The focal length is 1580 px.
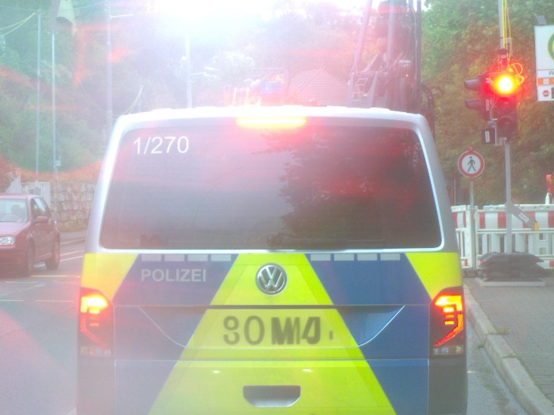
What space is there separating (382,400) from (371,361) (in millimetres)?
181

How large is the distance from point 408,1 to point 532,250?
111 ft

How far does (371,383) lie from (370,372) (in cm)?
5

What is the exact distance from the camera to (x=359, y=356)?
6996 mm

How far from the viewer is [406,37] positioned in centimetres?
5673

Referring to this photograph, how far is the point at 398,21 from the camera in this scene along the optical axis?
2266 inches

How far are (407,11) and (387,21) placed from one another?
92cm

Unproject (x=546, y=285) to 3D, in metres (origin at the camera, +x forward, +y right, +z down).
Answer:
(22.05, 3.75, 1.09)

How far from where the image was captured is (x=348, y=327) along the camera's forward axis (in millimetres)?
7021

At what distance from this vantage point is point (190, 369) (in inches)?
275

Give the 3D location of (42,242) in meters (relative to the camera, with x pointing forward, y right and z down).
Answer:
(27.12, -4.02, 0.59)

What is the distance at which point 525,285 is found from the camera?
22.1 metres

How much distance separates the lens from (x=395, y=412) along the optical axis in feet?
23.0

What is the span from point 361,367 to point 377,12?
168 feet

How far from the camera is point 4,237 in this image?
88.1 ft

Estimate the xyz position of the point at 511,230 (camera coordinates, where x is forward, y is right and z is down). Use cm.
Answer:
(2430, 360, 35)

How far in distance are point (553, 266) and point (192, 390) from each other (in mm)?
17503

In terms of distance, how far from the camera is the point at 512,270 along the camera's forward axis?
24110 millimetres
